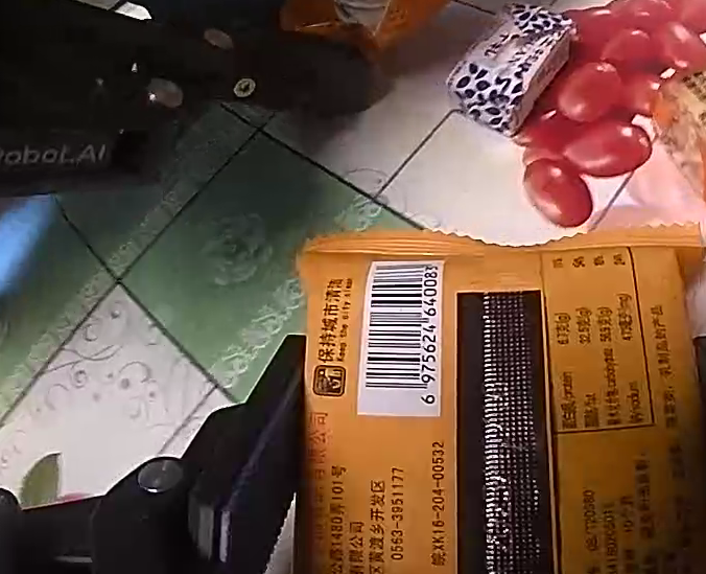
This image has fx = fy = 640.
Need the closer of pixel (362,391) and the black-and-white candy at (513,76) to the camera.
pixel (362,391)

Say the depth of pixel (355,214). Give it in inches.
6.1

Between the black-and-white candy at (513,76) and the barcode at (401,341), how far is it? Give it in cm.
7.3

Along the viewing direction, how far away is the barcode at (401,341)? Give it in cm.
11.1

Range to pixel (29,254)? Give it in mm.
186

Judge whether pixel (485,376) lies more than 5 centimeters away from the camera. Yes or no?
yes

